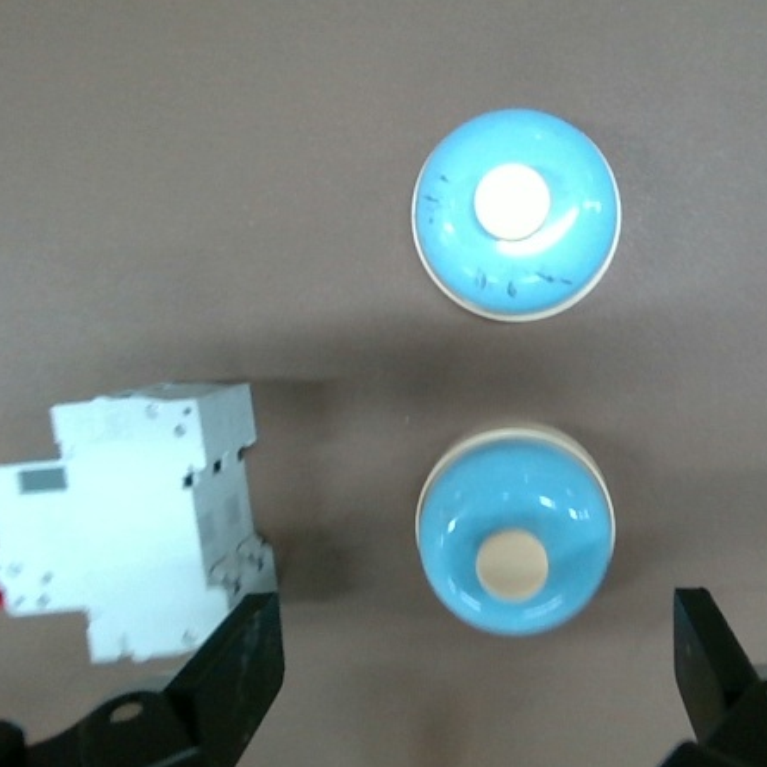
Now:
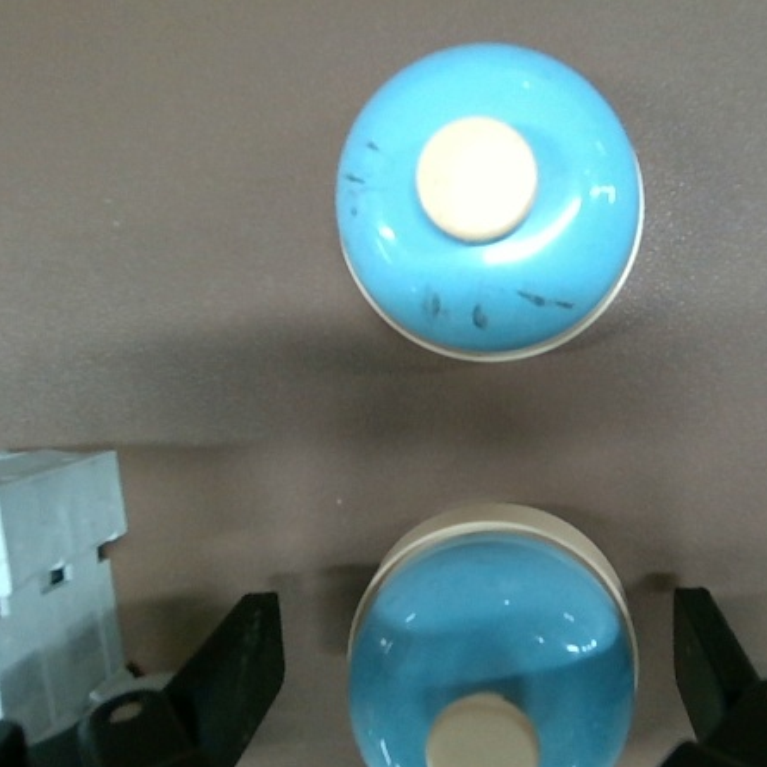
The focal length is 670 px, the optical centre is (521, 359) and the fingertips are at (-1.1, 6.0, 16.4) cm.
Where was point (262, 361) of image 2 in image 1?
[354, 320]
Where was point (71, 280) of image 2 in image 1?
[218, 262]
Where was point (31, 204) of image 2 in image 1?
[190, 209]
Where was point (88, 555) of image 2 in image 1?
[234, 454]
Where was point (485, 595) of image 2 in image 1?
[513, 475]
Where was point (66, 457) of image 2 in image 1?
[217, 386]
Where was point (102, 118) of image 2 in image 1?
[240, 148]
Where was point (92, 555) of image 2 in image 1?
[236, 455]
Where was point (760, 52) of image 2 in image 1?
[704, 106]
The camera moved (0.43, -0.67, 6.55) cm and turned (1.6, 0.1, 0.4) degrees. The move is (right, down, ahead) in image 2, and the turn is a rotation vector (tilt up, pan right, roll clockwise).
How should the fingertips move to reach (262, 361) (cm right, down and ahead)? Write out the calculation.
Match in image 1: (354, 320)
Lens distortion: small
Without the rotation = (354, 320) rotated by (-1.6, -0.1, -0.4) degrees = (353, 340)
Disparity in x = 353 - 262 = 91 px
Pixels from centre = 353 - 521 = -168 px
Depth = (focal length * move right - pixels from centre * move ahead) / disparity = (670 * 0.43 - (-168) * 6.55) / 91 = (288.1 - (-1100.4)) / 91 = 1388.5 / 91 = 15.3 cm
Right of the camera = (x - centre x) * depth / focal length = (262 - 521) * 15.3 / 670 = -5.9 cm
Down from the camera = (y - centre y) * depth / focal length = (361 - 359) * 15.3 / 670 = 0.0 cm
From the fingertips = (right, down, depth) - fingertips = (-5.9, 0.0, 15.3) - (-1.1, 6.0, 16.4) = (-4.8, -6.0, -1.1) cm
Between the fingers? no
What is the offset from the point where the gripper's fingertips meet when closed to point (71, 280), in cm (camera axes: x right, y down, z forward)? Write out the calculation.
Match in image 1: (218, 262)
Lens distortion: small
Without the rotation = (218, 262) rotated by (-1.6, -0.1, -0.4) degrees = (217, 283)
Disparity in x = 217 - 71 = 146 px
Pixels from centre = 217 - 521 = -304 px
Depth = (focal length * move right - pixels from centre * move ahead) / disparity = (670 * 0.43 - (-304) * 6.55) / 146 = (288.1 - (-1991.2)) / 146 = 2279.3 / 146 = 15.6 cm
Right of the camera = (x - centre x) * depth / focal length = (71 - 521) * 15.6 / 670 = -10.5 cm
Down from the camera = (y - centre y) * depth / focal length = (280 - 359) * 15.6 / 670 = -1.8 cm
From the fingertips = (right, down, depth) - fingertips = (-10.5, -1.8, 15.6) - (-1.1, 6.0, 16.4) = (-9.4, -7.8, -0.8) cm
Between the fingers? no
